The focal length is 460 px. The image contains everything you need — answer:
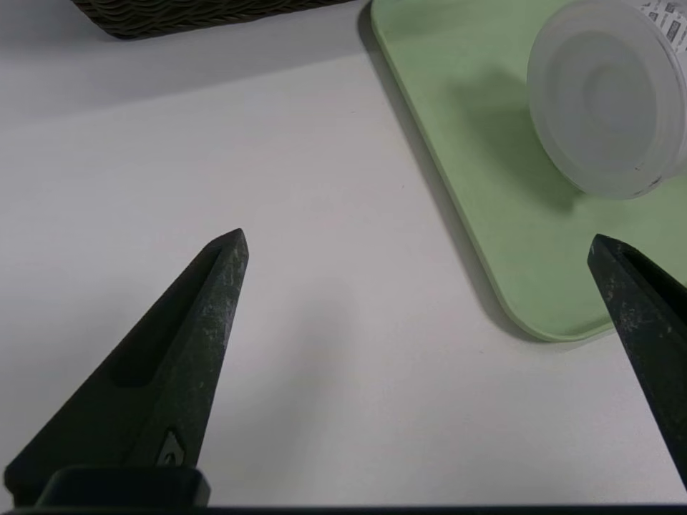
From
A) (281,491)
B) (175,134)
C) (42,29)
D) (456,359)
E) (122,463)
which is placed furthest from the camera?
(42,29)

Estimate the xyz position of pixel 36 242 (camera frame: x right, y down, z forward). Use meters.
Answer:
(-0.163, -0.008, 0.257)

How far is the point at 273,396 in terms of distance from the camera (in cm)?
22.8

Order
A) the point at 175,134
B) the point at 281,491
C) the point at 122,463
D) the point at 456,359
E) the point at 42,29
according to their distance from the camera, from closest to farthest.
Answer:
1. the point at 122,463
2. the point at 281,491
3. the point at 456,359
4. the point at 175,134
5. the point at 42,29

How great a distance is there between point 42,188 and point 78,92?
2.68 inches

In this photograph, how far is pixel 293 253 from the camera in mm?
258

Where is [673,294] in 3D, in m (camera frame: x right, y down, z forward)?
(0.069, 0.008, 0.090)

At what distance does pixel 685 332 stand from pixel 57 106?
33.3 centimetres

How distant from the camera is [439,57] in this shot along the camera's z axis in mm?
312

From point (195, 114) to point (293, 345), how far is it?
15.8cm

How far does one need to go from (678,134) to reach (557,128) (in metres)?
0.076

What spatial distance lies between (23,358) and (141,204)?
0.311ft

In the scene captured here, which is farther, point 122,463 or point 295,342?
point 295,342

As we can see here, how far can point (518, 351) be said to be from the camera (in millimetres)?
238

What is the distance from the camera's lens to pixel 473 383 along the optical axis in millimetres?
232

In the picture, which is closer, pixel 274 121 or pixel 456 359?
pixel 456 359

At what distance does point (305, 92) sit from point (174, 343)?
0.248m

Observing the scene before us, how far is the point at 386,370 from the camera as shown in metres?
0.234

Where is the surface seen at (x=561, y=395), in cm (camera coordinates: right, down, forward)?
(11.3, 7.2, 22.9)

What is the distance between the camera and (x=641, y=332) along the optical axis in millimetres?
94

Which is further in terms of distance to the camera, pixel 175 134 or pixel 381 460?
pixel 175 134

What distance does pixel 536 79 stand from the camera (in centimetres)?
26.0

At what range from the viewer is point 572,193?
27.4cm
